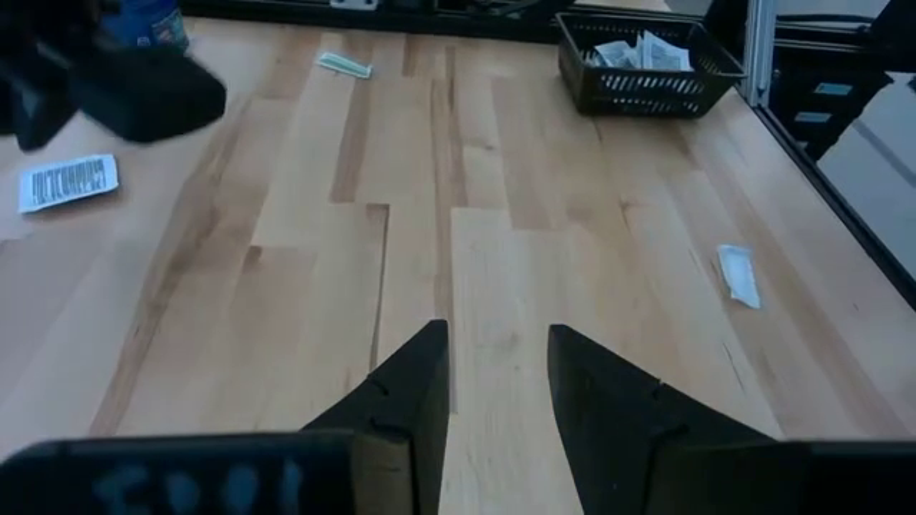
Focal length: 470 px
[INFO] fingertips to the small white packet near (59,183) along approach axis: 8.4 inches.
[INFO] sideways move to the small white packet near (59,183): 11.2 inches left.
